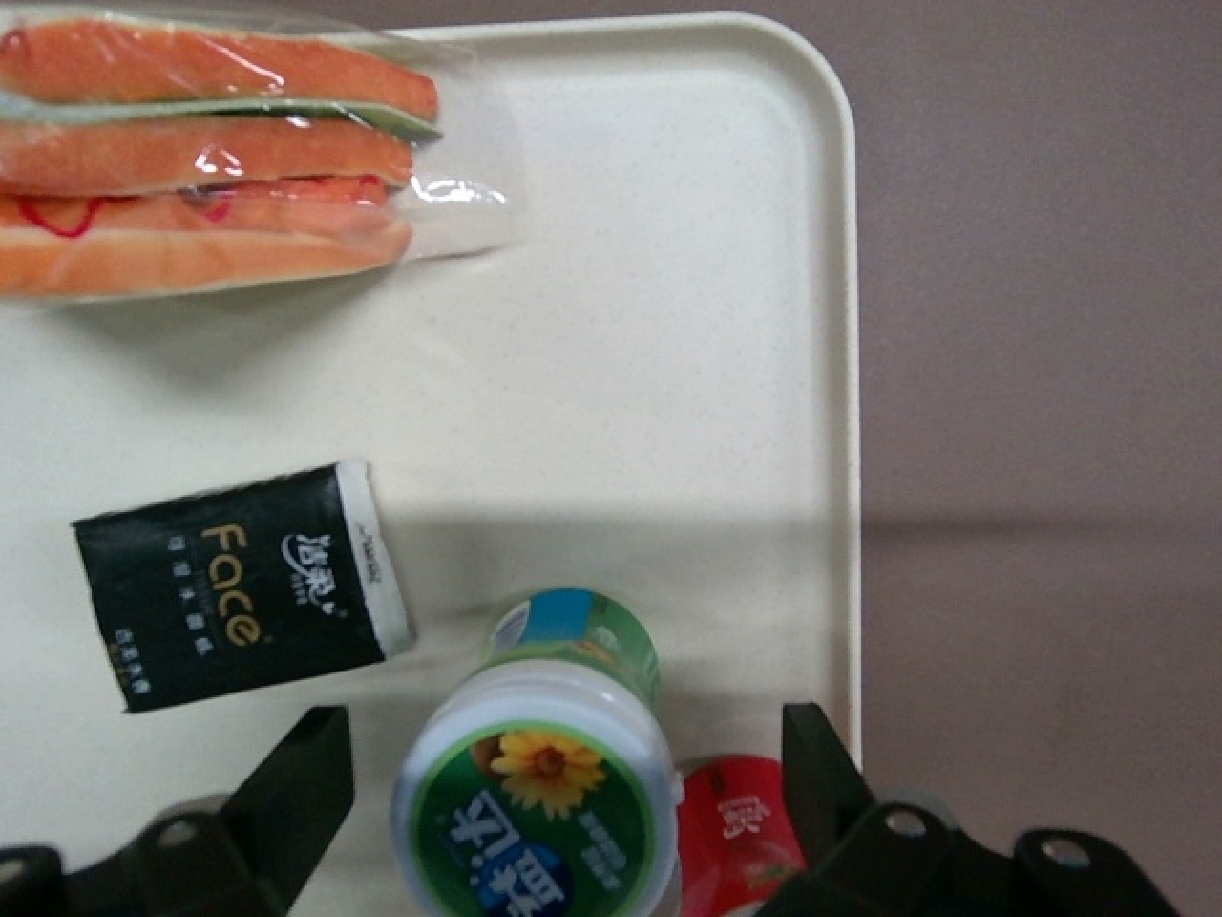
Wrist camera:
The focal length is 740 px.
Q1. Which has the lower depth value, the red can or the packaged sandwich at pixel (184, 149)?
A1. The packaged sandwich is the nearer one.

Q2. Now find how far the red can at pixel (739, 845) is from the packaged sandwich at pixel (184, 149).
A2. I get 0.195 meters.

